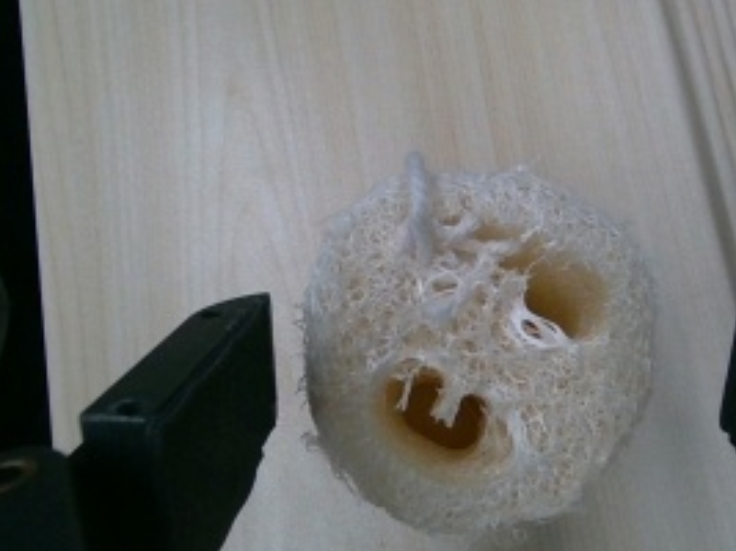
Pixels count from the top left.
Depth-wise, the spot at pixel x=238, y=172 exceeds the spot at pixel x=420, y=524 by ninety-six millimetres.
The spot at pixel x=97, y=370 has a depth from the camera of one hundred ninety-three millimetres.
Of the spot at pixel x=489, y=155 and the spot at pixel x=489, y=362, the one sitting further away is the spot at pixel x=489, y=155.
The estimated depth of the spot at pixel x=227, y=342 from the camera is eighty-five millimetres.
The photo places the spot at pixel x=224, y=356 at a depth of eighty-two millimetres.
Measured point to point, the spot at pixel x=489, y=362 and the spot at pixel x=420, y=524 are thirty millimetres apart.
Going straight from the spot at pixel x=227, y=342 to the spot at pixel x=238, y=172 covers one hundred twenty millimetres.
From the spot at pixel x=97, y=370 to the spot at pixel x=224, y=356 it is one hundred twenty-nine millimetres.
